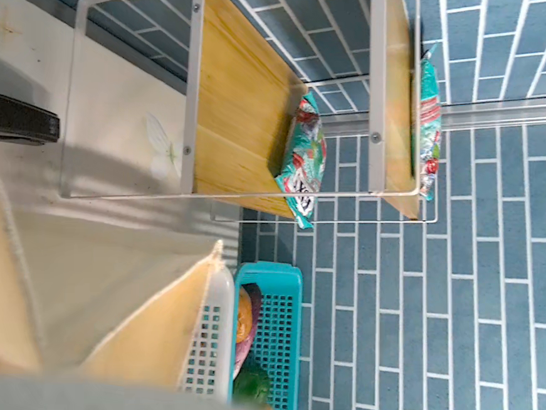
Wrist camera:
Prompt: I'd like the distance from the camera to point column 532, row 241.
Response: Point column 532, row 241 sits about 67.3 centimetres away.

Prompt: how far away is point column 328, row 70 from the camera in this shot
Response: 62.2 centimetres or so.

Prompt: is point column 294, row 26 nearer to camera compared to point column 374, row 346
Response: Yes

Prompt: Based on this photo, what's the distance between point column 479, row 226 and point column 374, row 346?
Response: My estimate is 27.3 centimetres.

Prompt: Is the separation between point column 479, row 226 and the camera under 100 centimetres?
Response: Yes

